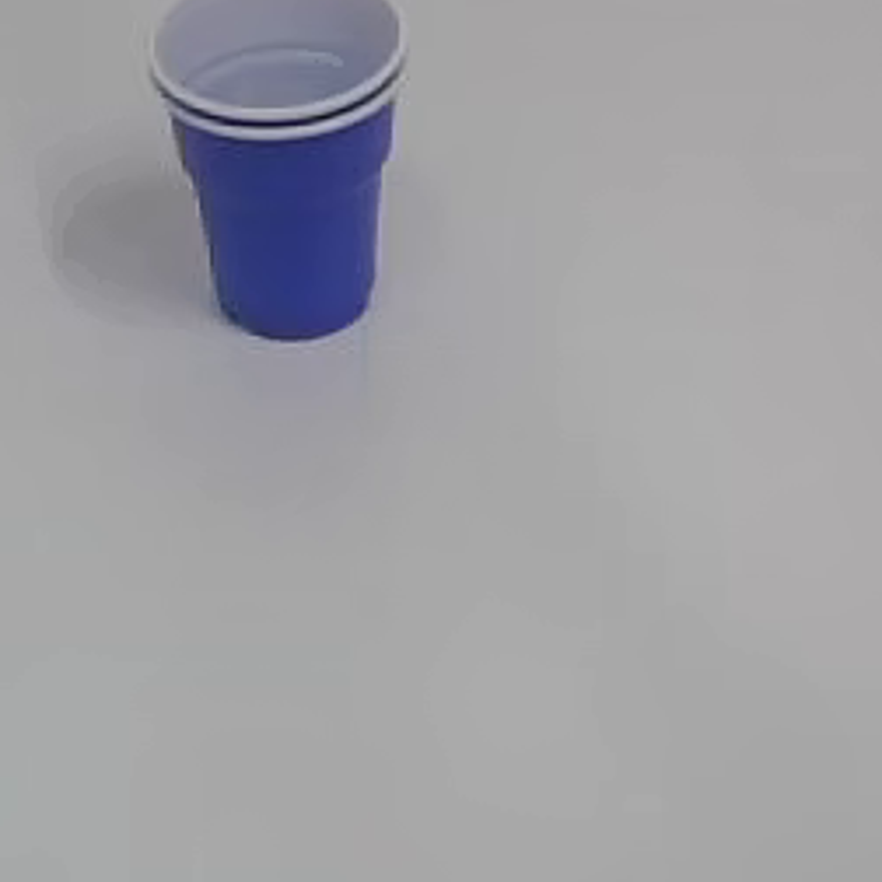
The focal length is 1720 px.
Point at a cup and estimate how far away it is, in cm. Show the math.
Position in the image: (281, 155)
Opposite edges: (180, 155), (390, 155)
Size in pixels = 390 - 180 = 210 px
Physical size: about 6.0 cm
Distance from the camera = focal length * physical size / size in pixels = 1720 * 6.0 / 210 = 49.1 cm
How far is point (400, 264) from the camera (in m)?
0.549
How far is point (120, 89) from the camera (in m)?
0.614
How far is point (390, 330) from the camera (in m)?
0.529
